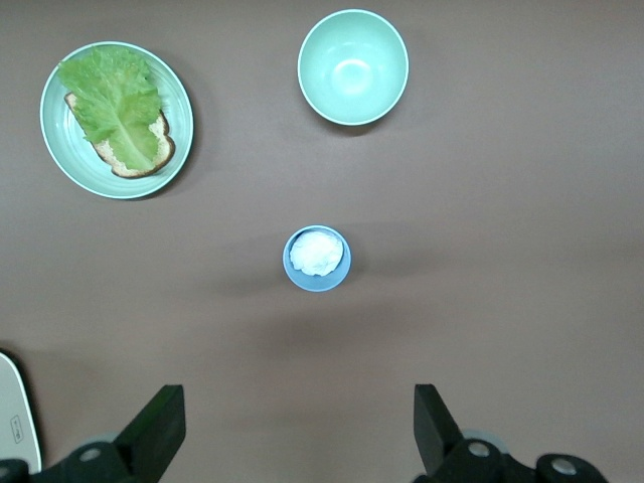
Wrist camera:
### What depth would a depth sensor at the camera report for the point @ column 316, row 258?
about 21.0 inches

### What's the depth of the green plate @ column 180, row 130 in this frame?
about 20.6 inches

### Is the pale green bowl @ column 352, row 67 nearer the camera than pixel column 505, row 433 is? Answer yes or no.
yes

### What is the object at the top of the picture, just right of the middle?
An empty mint-green bowl

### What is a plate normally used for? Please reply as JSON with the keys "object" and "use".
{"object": "plate", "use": "holding and serving food"}

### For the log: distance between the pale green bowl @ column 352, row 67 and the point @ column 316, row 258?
about 10.1 inches

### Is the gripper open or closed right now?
Open

